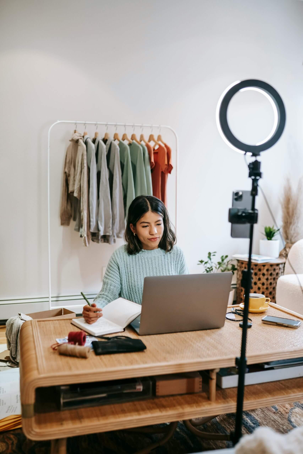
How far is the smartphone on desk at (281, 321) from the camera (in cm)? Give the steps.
Edge pixels: (262, 318), (300, 324)
Real size ≈ 15.2 cm
Apparent size = √((300 - 262)² + (324 - 318)²) = 38 px
Focal length ≈ 370 px
Distance = focal length × real size / apparent size = 370 × 15.2 / 38 = 148.0 cm
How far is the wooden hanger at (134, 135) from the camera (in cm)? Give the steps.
Edge pixels: (134, 124), (138, 144)
Real size ≈ 16.8 cm
Apparent size = √((138 - 134)² + (144 - 124)²) = 20 px
Distance = focal length × real size / apparent size = 370 × 16.8 / 20 = 310.8 cm
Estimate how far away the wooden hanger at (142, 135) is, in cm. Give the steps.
Edge pixels: (143, 124), (143, 142)
Real size ≈ 15.1 cm
Apparent size = 142 - 124 = 18 px
Distance = focal length × real size / apparent size = 370 × 15.1 / 18 = 310.4 cm
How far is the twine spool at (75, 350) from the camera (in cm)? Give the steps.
Edge pixels: (56, 348), (89, 353)
Real size ≈ 10.0 cm
Apparent size = √((89 - 56)² + (353 - 348)²) = 33 px
Distance = focal length × real size / apparent size = 370 × 10.0 / 33 = 112.1 cm
